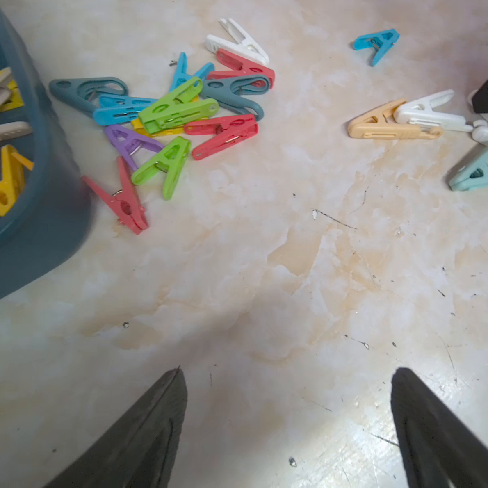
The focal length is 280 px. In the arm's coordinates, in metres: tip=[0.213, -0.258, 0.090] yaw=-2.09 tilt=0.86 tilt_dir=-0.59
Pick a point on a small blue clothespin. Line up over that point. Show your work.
Small blue clothespin: at (473, 176)
Where the gripper would land: (272, 374)
Error right in the image ≈ 0.164 m
Error up in the image ≈ 0.136 m
Image right, in the arm's axes = (cos(yaw), sin(yaw)) = (cos(-2.09), sin(-2.09)) = (-0.496, -0.868)
Image up, in the arm's axes = (-sin(yaw), cos(yaw)) = (0.868, -0.496)
Move = error right × image right + error up × image up = 0.164 × (-0.496, -0.868) + 0.136 × (0.868, -0.496) = (0.037, -0.210) m
Goal = tip + move = (0.213, -0.258) + (0.037, -0.210) = (0.250, -0.468) m
Length of the move = √(0.037² + (-0.210)²) = 0.213 m
Lined up before moving (within 0.02 m)? 0.213 ≥ 0.02, so no
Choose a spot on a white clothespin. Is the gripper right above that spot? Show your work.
White clothespin: at (246, 48)
Where the gripper would land: (272, 374)
Error right in the image ≈ -0.025 m
Error up in the image ≈ 0.243 m
Image right, in the arm's axes = (cos(yaw), sin(yaw)) = (cos(-2.09), sin(-2.09)) = (-0.496, -0.868)
Image up, in the arm's axes = (-sin(yaw), cos(yaw)) = (0.868, -0.496)
Move = error right × image right + error up × image up = -0.025 × (-0.496, -0.868) + 0.243 × (0.868, -0.496) = (0.223, -0.099) m
Goal = tip + move = (0.213, -0.258) + (0.223, -0.099) = (0.436, -0.357) m
Length of the move = √(0.223² + (-0.099)²) = 0.244 m
Lined up (within 0.02 m)? 0.244 ≥ 0.02, so no
